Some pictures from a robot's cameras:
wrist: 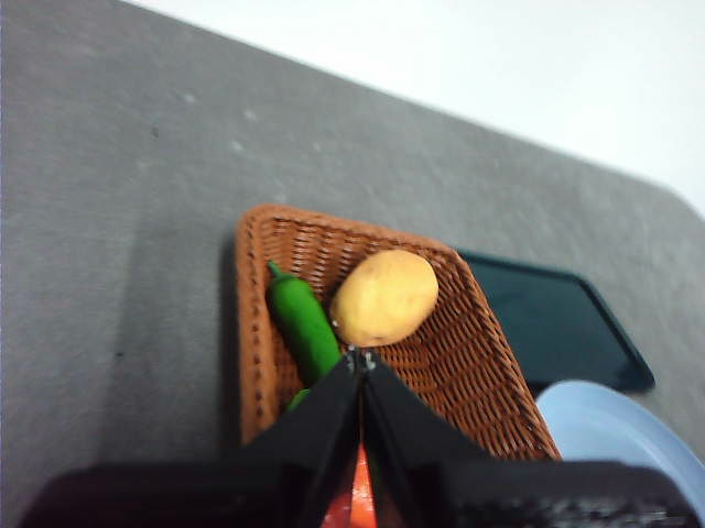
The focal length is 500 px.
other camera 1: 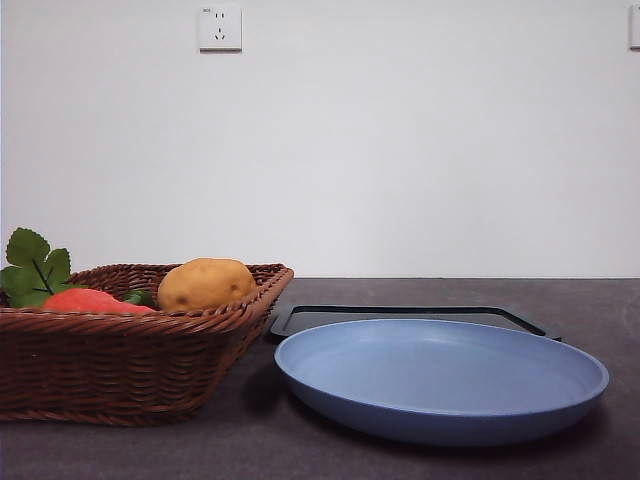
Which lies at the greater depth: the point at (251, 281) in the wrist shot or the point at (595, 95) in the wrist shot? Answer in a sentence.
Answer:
Of the point at (251, 281) in the wrist shot and the point at (595, 95) in the wrist shot, the one farther from the camera is the point at (595, 95) in the wrist shot.
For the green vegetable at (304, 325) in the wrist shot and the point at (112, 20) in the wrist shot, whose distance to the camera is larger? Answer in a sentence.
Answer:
Of the green vegetable at (304, 325) in the wrist shot and the point at (112, 20) in the wrist shot, the more distant from the viewpoint is the point at (112, 20) in the wrist shot.
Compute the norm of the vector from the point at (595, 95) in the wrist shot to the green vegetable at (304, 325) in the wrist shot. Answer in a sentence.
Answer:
The 3D distance between the point at (595, 95) in the wrist shot and the green vegetable at (304, 325) in the wrist shot comes to 78.7 centimeters.
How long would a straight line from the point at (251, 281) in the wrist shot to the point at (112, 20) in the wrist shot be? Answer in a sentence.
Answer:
Measured in 3D, the distance from the point at (251, 281) in the wrist shot to the point at (112, 20) in the wrist shot is 45.1 centimeters.
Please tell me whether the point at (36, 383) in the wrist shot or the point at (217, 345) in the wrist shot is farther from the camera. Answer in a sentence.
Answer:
Between the point at (36, 383) in the wrist shot and the point at (217, 345) in the wrist shot, the greater distance from the camera belongs to the point at (217, 345) in the wrist shot.
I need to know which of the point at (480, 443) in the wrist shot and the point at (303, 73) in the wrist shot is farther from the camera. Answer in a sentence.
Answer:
Comparing the point at (303, 73) in the wrist shot and the point at (480, 443) in the wrist shot, the more distant object is the point at (303, 73) in the wrist shot.
